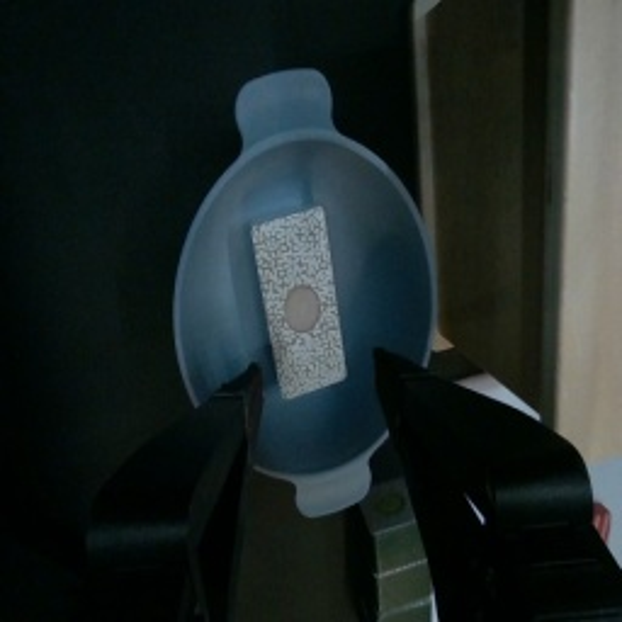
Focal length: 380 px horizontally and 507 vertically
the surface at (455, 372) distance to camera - 9.6 in
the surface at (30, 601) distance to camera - 7.9 in
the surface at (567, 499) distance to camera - 2.8 in
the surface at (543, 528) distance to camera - 2.8 in
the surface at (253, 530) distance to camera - 9.7 in
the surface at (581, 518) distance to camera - 2.8 in
